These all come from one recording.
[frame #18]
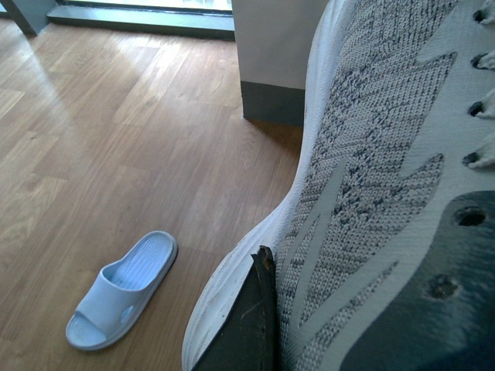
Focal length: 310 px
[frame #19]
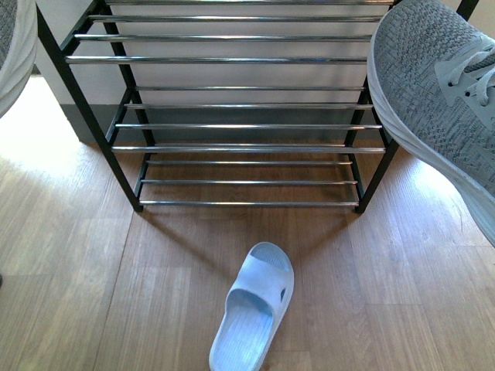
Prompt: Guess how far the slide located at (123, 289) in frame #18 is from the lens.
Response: 52.5 centimetres.

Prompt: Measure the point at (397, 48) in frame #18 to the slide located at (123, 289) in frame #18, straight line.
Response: About 54.8 centimetres, straight-line.

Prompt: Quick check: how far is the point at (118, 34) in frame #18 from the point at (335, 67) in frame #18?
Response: Roughly 116.9 centimetres.

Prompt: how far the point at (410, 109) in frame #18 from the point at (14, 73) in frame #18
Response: That's roughly 128.5 centimetres.

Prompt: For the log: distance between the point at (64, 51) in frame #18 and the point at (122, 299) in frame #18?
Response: I'd say 92.6 centimetres.

